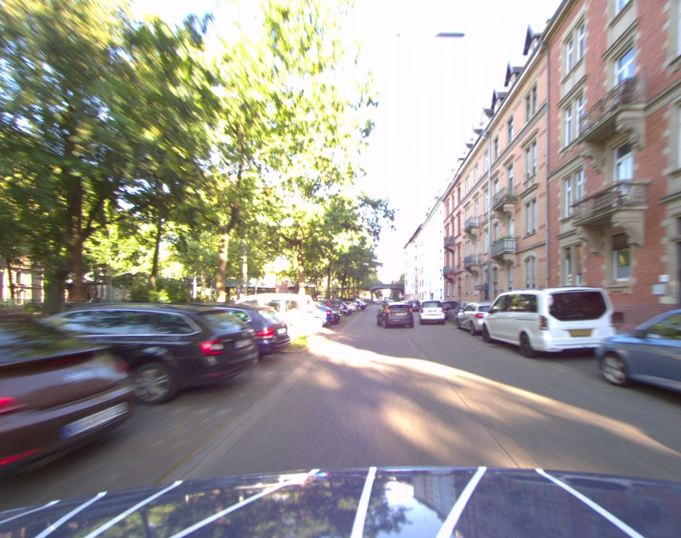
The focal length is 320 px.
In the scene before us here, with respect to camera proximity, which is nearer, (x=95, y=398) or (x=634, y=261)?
(x=95, y=398)

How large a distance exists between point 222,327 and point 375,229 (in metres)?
17.9

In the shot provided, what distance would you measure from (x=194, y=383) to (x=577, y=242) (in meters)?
17.3

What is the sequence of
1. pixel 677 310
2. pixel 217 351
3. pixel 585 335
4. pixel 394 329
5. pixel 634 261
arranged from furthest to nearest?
1. pixel 394 329
2. pixel 634 261
3. pixel 677 310
4. pixel 585 335
5. pixel 217 351

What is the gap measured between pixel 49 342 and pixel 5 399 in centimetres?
115

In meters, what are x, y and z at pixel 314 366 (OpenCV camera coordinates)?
(-0.67, 2.61, 8.55)

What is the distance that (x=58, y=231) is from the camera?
13924mm

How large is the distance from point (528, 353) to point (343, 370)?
4959 millimetres

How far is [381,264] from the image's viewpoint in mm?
46964

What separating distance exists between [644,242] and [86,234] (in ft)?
69.0

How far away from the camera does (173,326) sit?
16.9 ft

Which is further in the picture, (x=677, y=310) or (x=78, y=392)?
(x=677, y=310)

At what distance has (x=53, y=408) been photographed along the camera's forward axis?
9.45 feet

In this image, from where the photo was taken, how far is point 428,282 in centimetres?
6037

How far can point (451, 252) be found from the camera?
41.6 meters

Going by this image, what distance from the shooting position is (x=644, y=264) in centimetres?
1082

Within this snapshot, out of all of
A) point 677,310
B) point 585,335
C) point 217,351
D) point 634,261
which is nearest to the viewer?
point 217,351

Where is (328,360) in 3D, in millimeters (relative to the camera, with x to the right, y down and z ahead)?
(-305, 2659, 9179)

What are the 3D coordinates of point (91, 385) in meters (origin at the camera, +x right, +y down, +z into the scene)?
(-2.41, 1.16, 3.34)

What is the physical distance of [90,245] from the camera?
15.5m

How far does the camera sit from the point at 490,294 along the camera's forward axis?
26553 millimetres

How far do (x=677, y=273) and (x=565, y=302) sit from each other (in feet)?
19.8

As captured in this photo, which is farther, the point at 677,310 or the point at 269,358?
the point at 677,310
